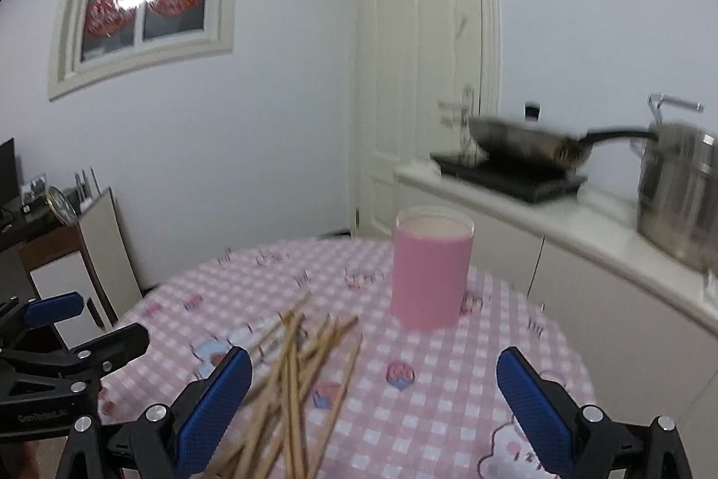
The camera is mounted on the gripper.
Do you know how wide the pink cup is (cm)?
Close to 7.4 cm.
Identify whichever of the pink cup and the steel pot seen at 531,144 lies farther from the camera.
the steel pot
What size is the pink cup along its longest edge (cm)?
13.8 cm or so.
